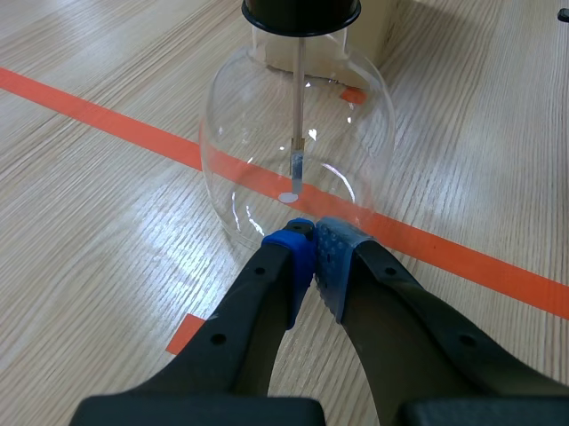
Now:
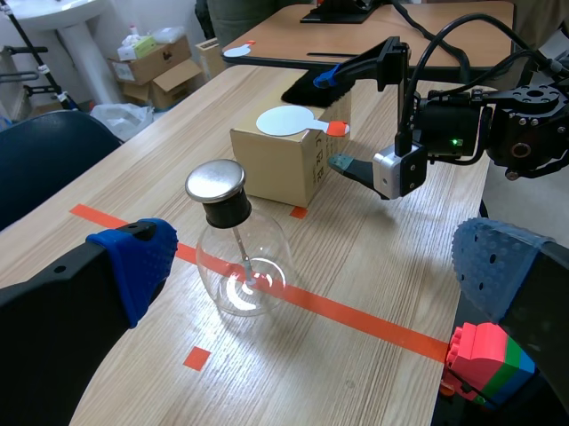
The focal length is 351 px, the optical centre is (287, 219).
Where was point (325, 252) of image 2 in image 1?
[412, 156]
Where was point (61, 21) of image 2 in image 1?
out of view
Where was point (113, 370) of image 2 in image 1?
[15, 359]
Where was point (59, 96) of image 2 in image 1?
out of view
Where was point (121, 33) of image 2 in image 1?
out of view
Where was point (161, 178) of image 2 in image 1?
[116, 27]
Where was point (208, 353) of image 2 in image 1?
hidden
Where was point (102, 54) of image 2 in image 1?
out of view
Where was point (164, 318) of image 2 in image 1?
[125, 256]
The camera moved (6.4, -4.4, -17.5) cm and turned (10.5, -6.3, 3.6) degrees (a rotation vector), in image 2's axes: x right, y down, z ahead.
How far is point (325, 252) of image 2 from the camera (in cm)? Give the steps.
Match in image 1: (412, 156)
Lens distortion: small
Corrected for the turn = (412, 156) rotated by (-10.5, 6.3, -3.6) degrees = (452, 210)
Disparity in x = 452 - 325 = 127 px
Pixels from centre = 452 - 287 = 165 px
Depth = (focal length × move right - pixels from centre × move ahead) / disparity = (351 × 6.4 - 165 × (-17.5)) / 127 = (2246.4 - (-2887.5)) / 127 = 5133.9 / 127 = 40.4 cm
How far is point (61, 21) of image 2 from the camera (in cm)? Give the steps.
Match in image 1: out of view, so can't triangulate
Depth by eye ≈ 191.8 cm
